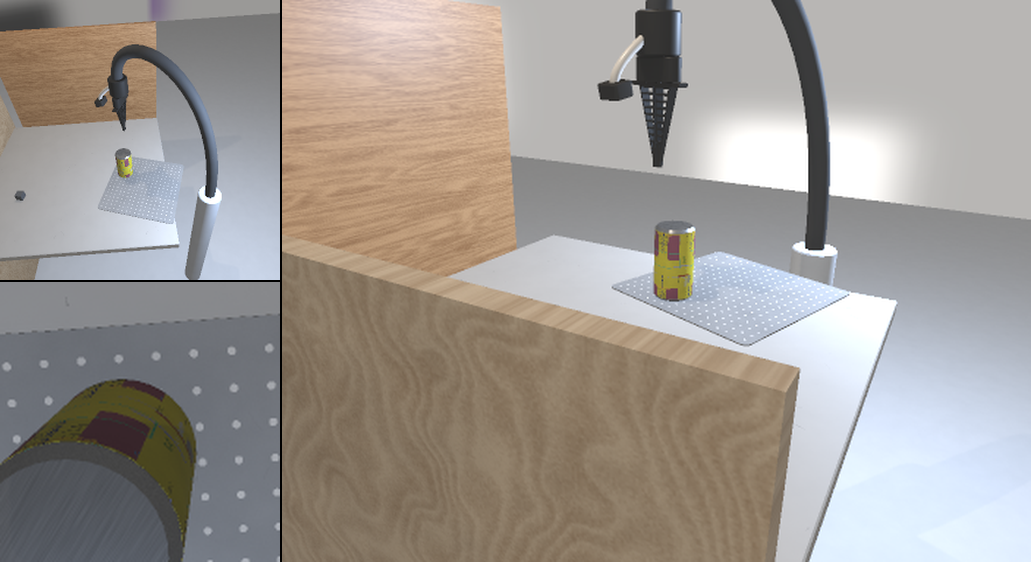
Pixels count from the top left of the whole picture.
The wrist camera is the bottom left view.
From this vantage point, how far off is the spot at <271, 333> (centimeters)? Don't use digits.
thirty-one centimetres

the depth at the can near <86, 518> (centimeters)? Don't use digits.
twenty-one centimetres

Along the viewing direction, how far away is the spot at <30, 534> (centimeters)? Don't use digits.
twenty-one centimetres

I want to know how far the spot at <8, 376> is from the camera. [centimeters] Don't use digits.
thirty-three centimetres

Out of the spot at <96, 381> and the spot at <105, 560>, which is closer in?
the spot at <105, 560>

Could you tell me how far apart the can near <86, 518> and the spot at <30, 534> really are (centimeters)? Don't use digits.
two centimetres

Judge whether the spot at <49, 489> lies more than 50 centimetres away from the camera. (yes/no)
no

